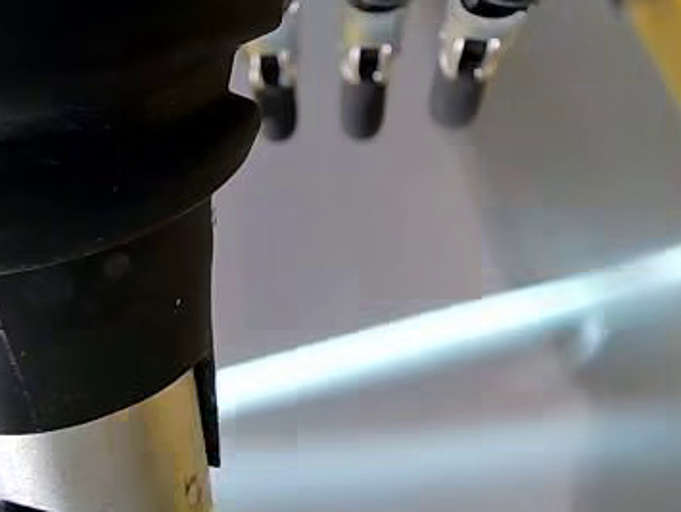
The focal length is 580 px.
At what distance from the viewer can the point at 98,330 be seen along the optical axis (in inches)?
2.63

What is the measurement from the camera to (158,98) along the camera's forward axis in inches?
2.26

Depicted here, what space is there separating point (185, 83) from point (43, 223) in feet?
0.068

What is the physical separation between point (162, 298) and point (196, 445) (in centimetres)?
2.7

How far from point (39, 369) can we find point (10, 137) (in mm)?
29

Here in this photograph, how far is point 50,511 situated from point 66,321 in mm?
29

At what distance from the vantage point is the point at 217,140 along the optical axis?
6.6 centimetres

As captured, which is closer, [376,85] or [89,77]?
[89,77]

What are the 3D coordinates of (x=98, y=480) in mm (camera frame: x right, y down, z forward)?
(-32, 29, 76)

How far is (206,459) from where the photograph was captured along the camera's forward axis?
0.091m

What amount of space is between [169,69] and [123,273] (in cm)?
2.4

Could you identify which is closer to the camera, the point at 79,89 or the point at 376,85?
the point at 79,89

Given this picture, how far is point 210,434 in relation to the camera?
0.297 feet

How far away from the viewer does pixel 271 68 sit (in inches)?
6.56

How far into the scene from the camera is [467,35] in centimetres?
15.0

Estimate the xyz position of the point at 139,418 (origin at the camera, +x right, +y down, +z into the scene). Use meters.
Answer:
(-0.026, 0.021, 0.076)

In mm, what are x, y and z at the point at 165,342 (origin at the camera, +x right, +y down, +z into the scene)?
(-22, 11, 74)

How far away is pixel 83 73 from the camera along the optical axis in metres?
0.050

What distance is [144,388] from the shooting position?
75mm

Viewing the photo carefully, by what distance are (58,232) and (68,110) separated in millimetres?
13
